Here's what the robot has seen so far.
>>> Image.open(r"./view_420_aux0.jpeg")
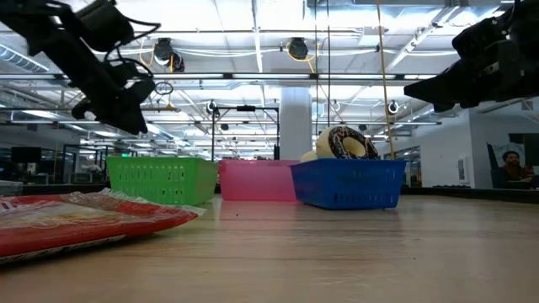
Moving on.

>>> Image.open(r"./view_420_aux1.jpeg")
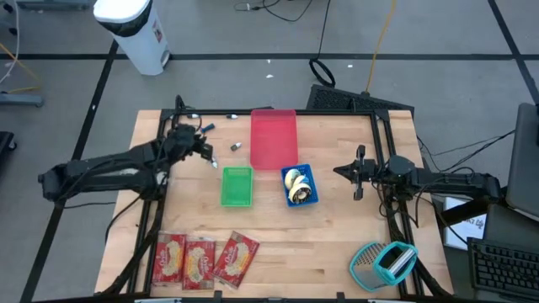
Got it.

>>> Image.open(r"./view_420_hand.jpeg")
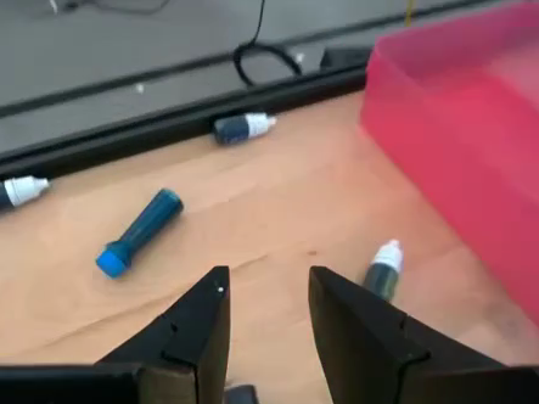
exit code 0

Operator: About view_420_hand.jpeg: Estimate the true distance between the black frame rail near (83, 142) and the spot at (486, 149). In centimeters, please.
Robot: 32.3
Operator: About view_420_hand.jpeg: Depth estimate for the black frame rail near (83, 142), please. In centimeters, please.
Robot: 27.5
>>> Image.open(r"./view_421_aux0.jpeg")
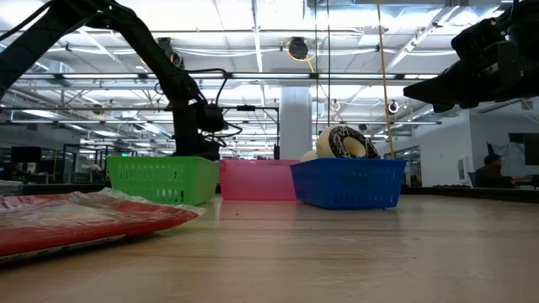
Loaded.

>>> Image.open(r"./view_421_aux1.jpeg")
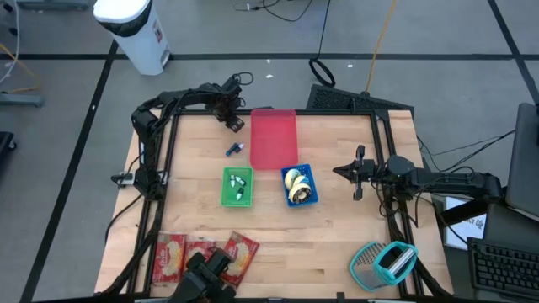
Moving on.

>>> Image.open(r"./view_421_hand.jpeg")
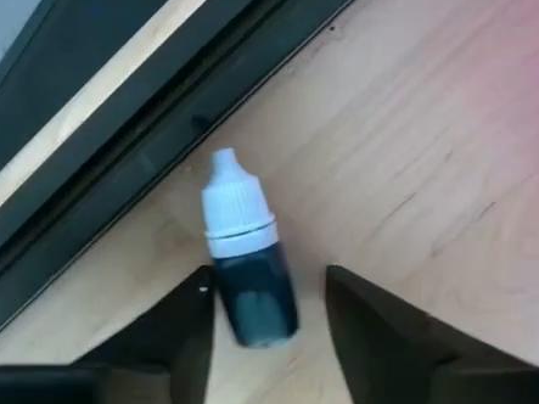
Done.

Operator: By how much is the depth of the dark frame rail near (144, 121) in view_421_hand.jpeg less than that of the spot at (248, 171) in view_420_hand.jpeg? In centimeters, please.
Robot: 22.1
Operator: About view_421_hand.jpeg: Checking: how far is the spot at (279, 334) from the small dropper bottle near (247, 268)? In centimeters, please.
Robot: 1.8
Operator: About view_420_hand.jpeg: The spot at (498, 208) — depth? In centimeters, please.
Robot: 24.9
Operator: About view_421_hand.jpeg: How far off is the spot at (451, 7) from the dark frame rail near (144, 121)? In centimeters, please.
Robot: 7.2
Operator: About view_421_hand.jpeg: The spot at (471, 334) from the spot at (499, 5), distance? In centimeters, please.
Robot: 8.0
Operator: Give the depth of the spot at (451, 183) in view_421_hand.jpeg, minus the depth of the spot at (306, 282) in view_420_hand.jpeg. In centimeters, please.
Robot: -15.3
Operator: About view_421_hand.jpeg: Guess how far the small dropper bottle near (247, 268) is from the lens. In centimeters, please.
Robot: 9.0
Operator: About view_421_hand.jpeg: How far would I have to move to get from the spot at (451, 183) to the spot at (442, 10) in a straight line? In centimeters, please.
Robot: 3.9
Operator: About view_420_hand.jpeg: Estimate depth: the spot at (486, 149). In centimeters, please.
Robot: 34.7
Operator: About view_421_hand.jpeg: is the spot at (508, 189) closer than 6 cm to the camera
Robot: no
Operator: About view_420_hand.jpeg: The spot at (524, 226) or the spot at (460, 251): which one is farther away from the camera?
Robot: spot at (460, 251)
